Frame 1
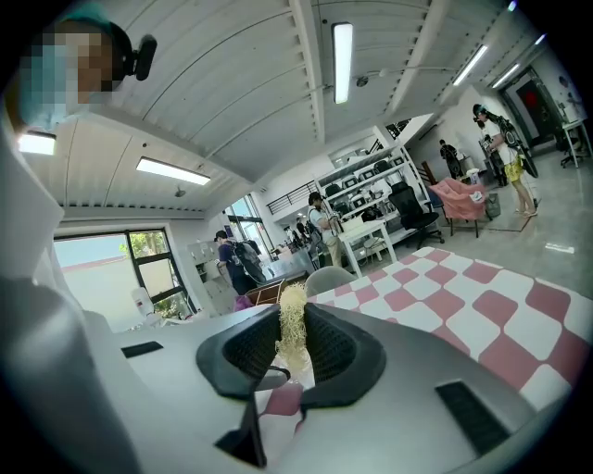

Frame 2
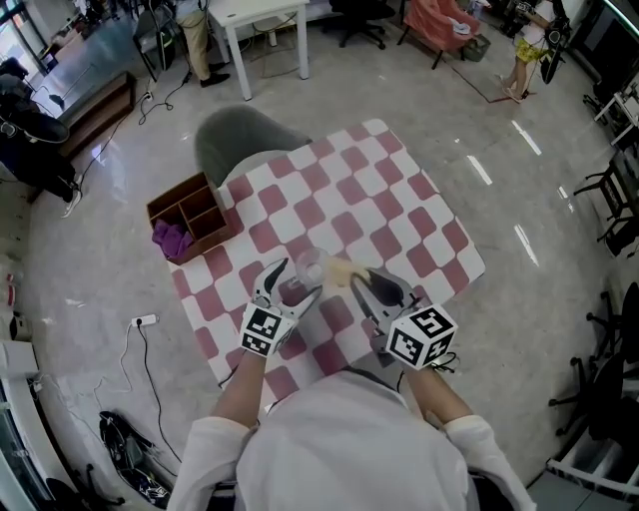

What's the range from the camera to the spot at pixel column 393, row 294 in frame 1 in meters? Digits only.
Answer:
0.31
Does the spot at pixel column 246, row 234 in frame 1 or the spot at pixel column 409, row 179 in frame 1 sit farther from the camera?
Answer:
spot at pixel column 246, row 234 in frame 1
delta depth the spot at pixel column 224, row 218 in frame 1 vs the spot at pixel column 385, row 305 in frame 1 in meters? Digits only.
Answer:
4.41
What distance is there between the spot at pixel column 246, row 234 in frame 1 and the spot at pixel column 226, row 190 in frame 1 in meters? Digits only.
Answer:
1.83
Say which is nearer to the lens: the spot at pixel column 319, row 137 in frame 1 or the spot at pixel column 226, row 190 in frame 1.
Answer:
spot at pixel column 319, row 137 in frame 1
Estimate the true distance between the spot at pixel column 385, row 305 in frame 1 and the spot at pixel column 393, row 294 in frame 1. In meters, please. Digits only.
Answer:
0.05
